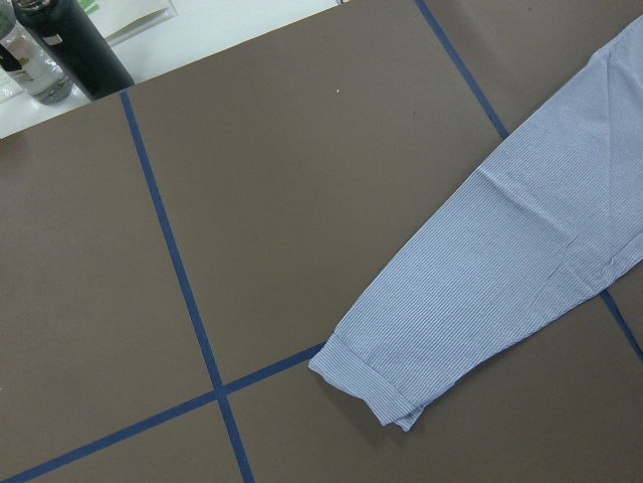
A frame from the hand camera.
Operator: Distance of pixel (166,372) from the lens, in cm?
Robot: 49
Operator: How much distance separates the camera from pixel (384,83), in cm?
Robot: 58
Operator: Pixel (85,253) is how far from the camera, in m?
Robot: 0.54
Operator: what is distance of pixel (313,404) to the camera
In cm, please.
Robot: 47
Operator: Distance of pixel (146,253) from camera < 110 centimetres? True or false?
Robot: True.
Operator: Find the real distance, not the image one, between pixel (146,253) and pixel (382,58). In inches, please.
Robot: 15
